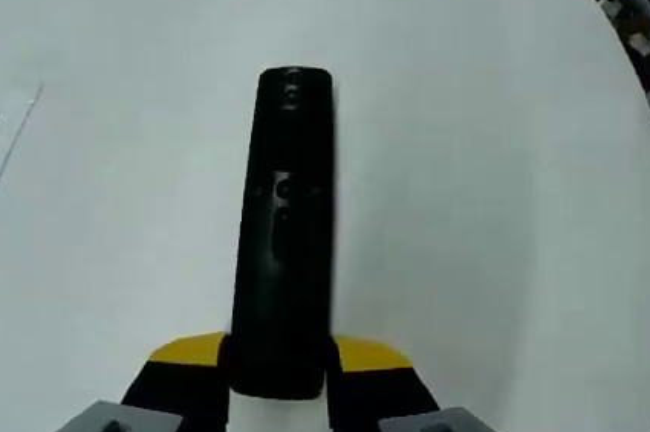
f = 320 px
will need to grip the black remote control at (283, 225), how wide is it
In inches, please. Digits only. 1.4
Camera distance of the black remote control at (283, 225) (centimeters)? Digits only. 12.2
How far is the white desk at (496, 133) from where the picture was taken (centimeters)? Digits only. 16.2
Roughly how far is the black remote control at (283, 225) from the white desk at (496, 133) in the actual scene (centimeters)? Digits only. 14.0
